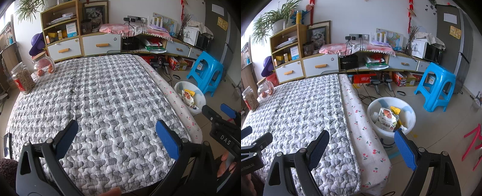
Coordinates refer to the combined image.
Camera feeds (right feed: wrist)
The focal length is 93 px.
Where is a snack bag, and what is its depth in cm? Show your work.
Pixel: (386, 119)
Edges: (378, 116), (397, 123)
Size in pixels = √((397 - 378)² + (123 - 116)²) = 20 px
True size ≈ 7.5 cm
Depth = focal length · true size / size in pixels = 93 · 7.5 / 20 = 34.9 cm
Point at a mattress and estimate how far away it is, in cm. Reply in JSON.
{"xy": [361, 123], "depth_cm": 27.4}
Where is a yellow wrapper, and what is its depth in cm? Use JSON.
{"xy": [395, 109], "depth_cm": 35.8}
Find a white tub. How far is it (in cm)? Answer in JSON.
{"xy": [409, 119], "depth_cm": 34.1}
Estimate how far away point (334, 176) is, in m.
0.149
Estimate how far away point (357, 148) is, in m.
0.217
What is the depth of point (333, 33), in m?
0.809
